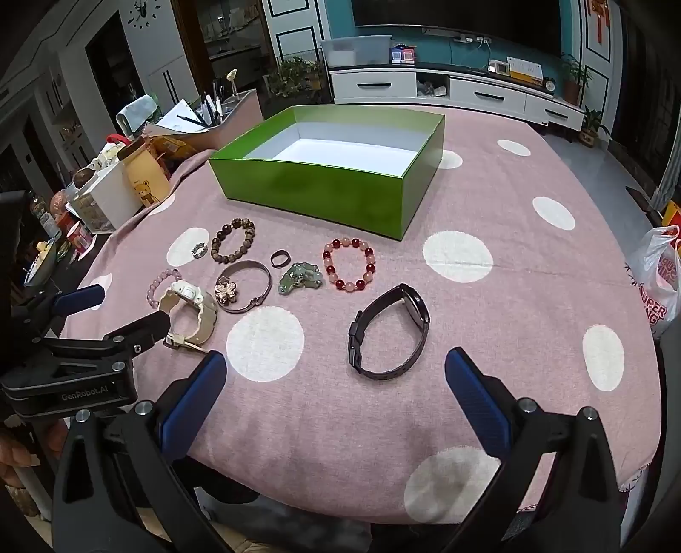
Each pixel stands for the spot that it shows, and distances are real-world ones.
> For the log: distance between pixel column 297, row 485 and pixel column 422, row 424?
about 97 mm
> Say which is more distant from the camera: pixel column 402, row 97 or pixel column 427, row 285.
pixel column 402, row 97
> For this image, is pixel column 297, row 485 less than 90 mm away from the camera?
no
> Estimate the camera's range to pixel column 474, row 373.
about 85 mm
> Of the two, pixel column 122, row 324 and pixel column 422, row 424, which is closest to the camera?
pixel column 422, row 424
